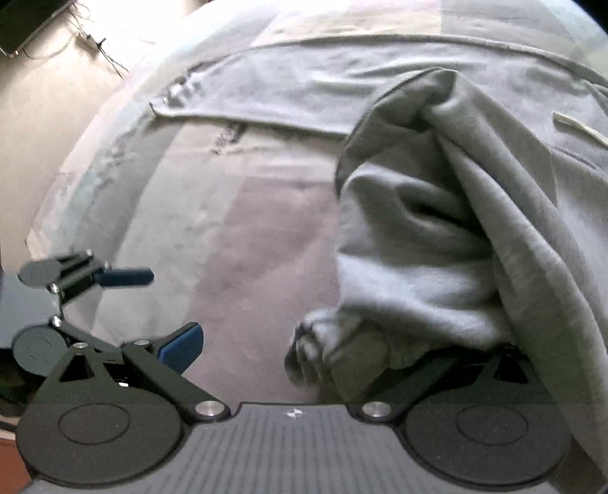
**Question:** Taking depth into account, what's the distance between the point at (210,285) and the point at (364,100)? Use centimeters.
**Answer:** 22.8 centimeters

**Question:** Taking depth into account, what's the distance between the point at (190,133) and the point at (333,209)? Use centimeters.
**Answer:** 25.5 centimeters

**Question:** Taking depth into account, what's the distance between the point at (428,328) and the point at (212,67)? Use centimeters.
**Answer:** 53.7 centimeters

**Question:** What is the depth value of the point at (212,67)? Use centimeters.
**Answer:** 41.3 centimeters

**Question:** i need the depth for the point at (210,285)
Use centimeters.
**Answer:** 23.3 centimeters

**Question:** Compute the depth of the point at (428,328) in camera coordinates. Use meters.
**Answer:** 0.084 meters

